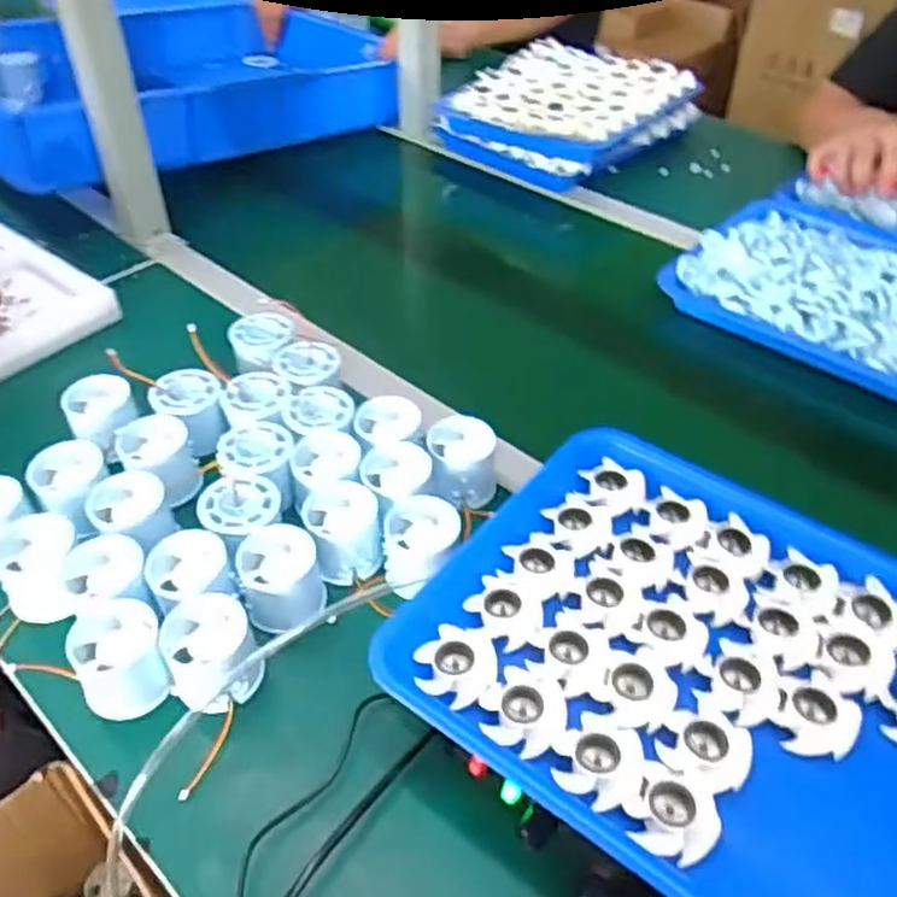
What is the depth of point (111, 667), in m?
0.474
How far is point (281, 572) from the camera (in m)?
0.521
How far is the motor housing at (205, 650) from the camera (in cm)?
50.4
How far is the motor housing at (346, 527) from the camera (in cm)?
57.8
